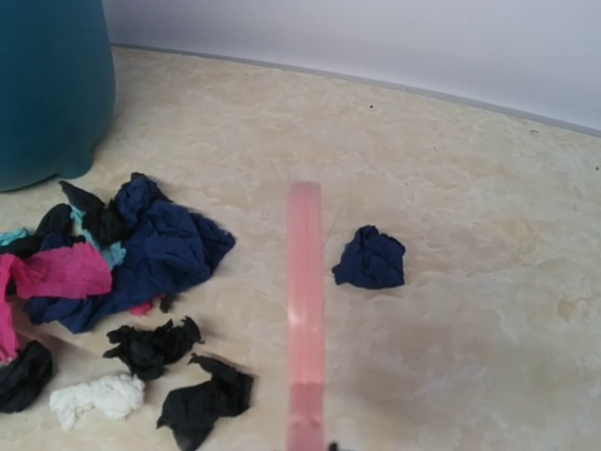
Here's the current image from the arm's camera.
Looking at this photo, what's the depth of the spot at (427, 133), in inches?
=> 18 inches
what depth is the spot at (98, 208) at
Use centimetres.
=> 35 centimetres
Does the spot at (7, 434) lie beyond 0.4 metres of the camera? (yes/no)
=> No
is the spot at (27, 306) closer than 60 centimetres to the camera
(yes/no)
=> Yes
